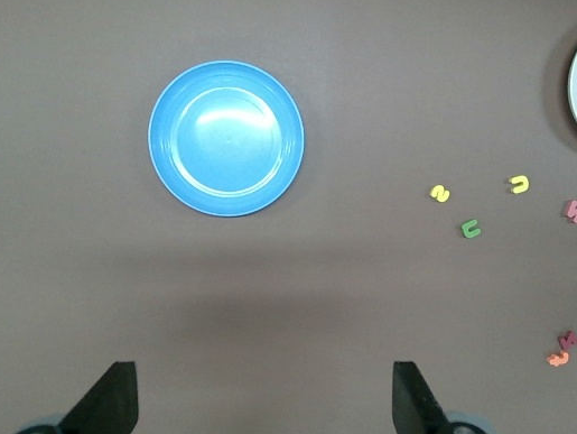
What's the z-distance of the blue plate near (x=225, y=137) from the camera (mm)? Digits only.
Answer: 571
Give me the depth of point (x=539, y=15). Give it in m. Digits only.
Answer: 0.585
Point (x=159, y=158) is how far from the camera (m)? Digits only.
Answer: 0.556
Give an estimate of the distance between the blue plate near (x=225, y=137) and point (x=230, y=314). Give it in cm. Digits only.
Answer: 24.4
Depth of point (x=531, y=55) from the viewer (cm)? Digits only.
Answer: 59.2
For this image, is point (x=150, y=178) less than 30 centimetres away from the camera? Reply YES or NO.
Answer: NO
